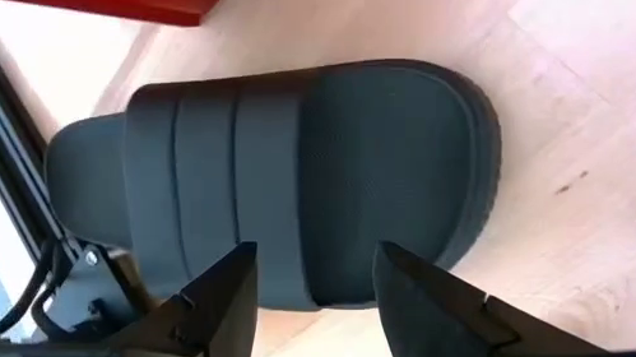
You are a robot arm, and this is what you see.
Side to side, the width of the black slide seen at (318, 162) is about 9.2 centimetres.
